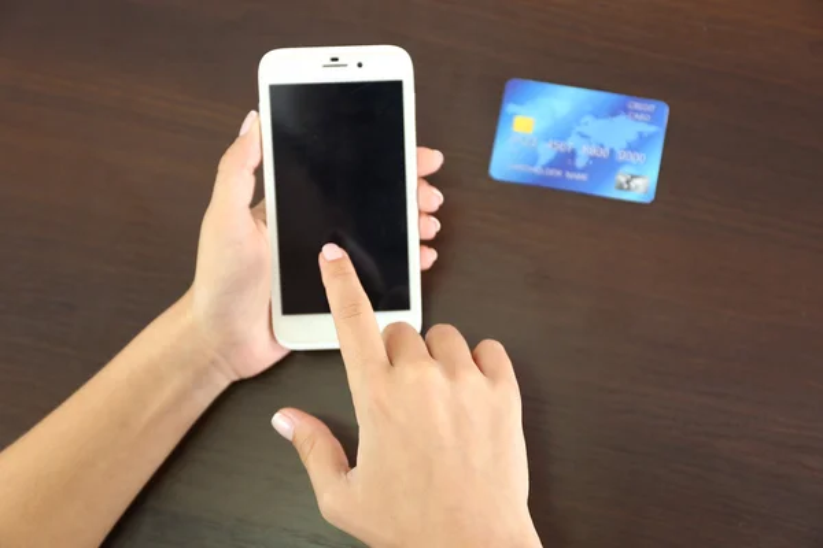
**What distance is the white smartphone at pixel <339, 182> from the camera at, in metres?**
approx. 0.548 m

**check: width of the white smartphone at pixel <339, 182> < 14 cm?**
yes

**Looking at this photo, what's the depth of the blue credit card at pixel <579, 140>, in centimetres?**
approx. 57.3 cm

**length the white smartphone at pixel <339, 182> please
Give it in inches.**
approx. 5.7 in

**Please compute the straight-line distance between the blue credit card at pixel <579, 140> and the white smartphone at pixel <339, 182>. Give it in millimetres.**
approx. 126 mm

